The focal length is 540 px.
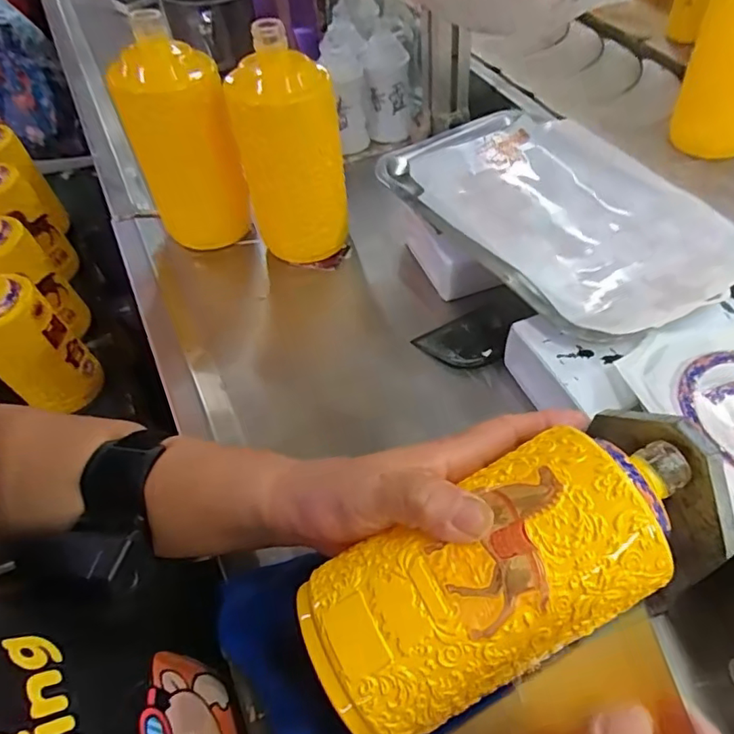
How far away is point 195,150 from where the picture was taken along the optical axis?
507mm

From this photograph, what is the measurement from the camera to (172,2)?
734mm

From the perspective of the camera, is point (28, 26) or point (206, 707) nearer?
point (206, 707)

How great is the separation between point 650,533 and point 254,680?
0.213 m

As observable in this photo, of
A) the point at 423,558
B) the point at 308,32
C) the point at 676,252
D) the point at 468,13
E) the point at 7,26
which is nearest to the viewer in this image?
the point at 423,558

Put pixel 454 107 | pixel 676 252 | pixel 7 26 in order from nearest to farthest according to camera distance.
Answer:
pixel 676 252 → pixel 454 107 → pixel 7 26

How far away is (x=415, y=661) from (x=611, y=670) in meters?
0.074

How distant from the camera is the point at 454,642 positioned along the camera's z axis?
206 mm

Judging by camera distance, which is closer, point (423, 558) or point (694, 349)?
point (423, 558)

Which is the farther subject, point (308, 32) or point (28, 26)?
point (28, 26)

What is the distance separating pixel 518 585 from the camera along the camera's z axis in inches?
8.13

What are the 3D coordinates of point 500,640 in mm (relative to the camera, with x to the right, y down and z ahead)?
(55, 112, 207)

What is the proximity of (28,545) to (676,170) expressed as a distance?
2.152 ft

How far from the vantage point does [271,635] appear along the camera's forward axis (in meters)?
0.276

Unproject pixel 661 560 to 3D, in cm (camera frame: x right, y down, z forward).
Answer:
(12.5, 8.2, 21.2)

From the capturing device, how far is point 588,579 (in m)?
0.207

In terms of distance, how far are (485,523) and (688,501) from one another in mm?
122

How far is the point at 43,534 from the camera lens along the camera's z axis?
0.299 metres

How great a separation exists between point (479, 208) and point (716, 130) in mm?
280

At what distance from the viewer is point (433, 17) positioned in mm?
558

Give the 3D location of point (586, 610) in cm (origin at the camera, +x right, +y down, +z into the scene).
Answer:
(9.2, 10.2, 21.0)

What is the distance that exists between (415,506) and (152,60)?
42.7cm

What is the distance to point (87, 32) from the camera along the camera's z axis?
1014mm
